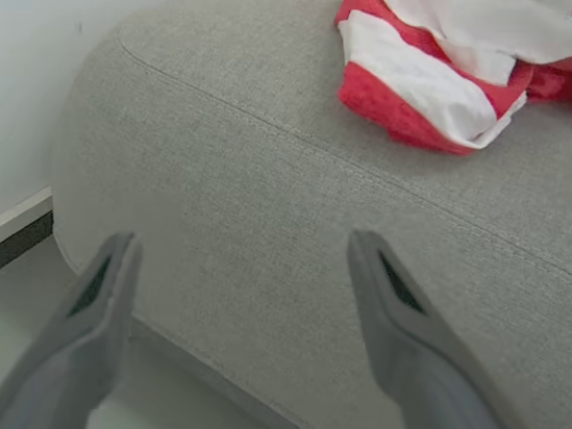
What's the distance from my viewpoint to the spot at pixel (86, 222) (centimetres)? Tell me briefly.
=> Around 41.6 centimeters.
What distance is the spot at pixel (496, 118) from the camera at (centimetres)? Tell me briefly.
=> The depth is 31.1 centimeters.
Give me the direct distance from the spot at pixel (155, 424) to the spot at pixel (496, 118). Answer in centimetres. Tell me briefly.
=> 40.9 centimeters or so.
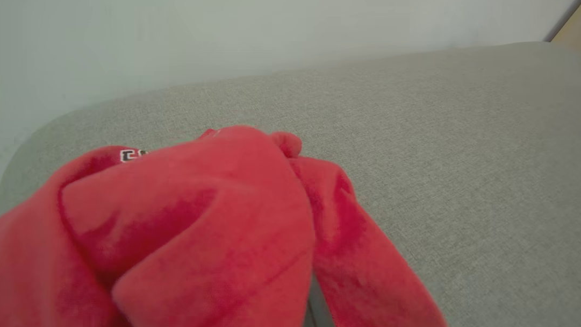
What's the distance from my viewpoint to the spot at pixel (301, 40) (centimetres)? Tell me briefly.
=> Around 44.0 centimeters.
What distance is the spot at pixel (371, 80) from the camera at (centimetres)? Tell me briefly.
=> The depth is 27.2 centimeters.
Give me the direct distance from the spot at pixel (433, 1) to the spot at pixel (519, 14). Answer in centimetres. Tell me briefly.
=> 29.1 centimeters or so.
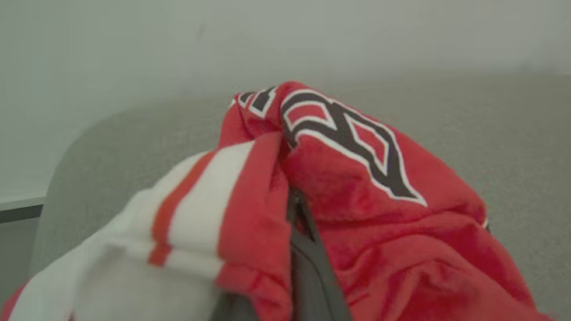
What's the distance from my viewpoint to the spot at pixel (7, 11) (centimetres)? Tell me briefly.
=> Around 28.6 centimeters.
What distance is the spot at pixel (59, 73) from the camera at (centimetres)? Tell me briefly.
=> The depth is 34.4 centimeters.
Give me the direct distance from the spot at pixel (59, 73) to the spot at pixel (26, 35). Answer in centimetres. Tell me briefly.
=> 4.9 centimeters or so.
